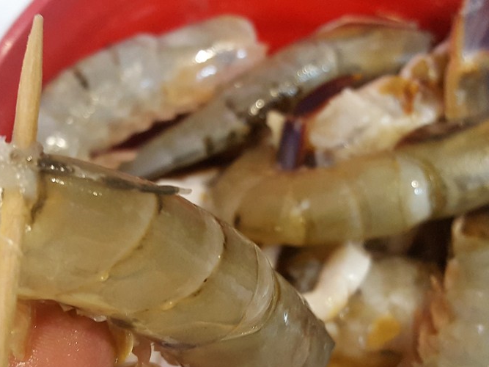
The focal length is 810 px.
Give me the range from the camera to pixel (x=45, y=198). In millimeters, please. 117 mm.
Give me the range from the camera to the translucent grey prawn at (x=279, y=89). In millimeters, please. 214 mm.
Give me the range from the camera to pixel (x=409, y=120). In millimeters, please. 205 mm.
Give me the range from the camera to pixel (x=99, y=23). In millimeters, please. 205 mm.
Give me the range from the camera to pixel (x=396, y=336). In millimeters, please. 194 mm.
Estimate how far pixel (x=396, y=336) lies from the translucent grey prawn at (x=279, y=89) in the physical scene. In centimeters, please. 7.0 cm.
